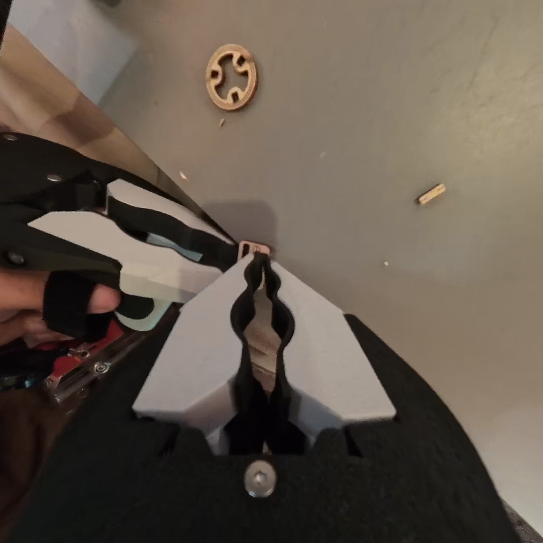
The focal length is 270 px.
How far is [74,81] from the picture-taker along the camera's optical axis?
157mm

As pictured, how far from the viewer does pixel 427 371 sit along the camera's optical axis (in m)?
0.15

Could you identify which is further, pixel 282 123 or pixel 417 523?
pixel 282 123

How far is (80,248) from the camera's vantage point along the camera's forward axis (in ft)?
0.36

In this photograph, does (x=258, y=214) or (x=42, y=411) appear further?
(x=42, y=411)

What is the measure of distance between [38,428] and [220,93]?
0.23m

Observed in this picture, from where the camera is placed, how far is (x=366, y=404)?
6.4 centimetres

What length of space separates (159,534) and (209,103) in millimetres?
163

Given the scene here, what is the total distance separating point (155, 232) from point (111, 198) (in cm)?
2.7

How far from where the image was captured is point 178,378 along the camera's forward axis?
0.07 m

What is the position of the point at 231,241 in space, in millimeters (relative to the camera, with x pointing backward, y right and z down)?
(-160, -23, -16)

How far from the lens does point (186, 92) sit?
14.4 cm

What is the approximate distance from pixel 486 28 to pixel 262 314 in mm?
157

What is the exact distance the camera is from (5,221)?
4.16 inches

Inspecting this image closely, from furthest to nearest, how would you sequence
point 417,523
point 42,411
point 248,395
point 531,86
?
1. point 42,411
2. point 531,86
3. point 248,395
4. point 417,523

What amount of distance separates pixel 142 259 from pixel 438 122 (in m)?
0.14

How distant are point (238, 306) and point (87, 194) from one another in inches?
4.47

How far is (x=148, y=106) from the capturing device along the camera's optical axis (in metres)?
0.15

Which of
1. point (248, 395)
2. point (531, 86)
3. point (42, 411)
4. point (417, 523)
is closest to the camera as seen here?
point (417, 523)

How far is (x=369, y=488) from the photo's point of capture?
4.6 cm

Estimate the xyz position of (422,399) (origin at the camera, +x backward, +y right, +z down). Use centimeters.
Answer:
(-6.6, 3.7, 3.2)

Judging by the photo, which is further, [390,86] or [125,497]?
[390,86]

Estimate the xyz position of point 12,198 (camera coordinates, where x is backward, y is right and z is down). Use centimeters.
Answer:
(-11.3, -10.7, -2.9)
